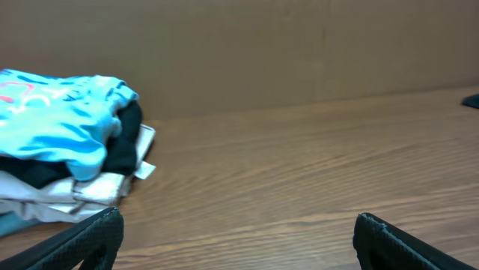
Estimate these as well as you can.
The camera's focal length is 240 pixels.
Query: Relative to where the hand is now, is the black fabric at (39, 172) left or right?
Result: left
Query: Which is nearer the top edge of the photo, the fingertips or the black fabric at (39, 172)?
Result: the black fabric at (39, 172)
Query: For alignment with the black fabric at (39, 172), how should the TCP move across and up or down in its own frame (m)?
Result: left 0.226; down 0.085
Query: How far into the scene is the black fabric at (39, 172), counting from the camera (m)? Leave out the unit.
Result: 0.272
